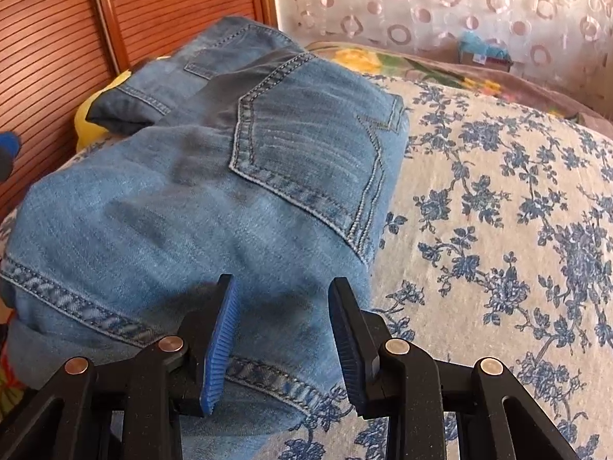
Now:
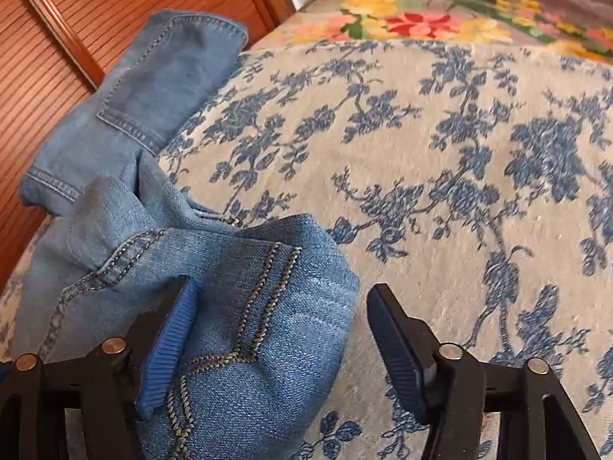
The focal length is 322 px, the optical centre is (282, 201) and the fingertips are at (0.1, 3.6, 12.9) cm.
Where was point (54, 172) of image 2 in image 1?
[148, 92]
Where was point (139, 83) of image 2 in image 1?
[223, 57]
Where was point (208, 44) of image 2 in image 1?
[277, 49]
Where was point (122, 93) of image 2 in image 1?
[206, 60]
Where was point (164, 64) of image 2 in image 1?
[245, 51]
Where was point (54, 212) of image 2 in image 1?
[133, 123]
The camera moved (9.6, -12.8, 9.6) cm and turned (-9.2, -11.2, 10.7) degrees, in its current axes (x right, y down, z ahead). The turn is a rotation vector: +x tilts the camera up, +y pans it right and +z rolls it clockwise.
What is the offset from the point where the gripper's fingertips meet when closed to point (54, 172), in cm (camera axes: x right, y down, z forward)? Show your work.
Match in image 1: (148, 92)
Lens distortion: too large to triangulate
Depth ≈ 24.2 cm
Right of the camera ≈ -21.0 cm
Down from the camera ≈ -2.6 cm
Offset = (right, down, depth) - fingertips = (-21.0, -2.6, 24.2) - (0.1, 3.6, 12.9) = (-21.1, -6.2, 11.3) cm
Between the fingers? no
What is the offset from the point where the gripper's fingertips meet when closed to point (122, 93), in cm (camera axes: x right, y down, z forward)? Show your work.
Match in image 1: (206, 60)
Lens distortion: too large to triangulate
Depth ≈ 27.9 cm
Right of the camera ≈ -15.8 cm
Down from the camera ≈ -10.7 cm
Offset = (right, down, depth) - fingertips = (-15.8, -10.7, 27.9) - (0.1, 3.6, 12.9) = (-15.9, -14.3, 15.0) cm
Between the fingers? no
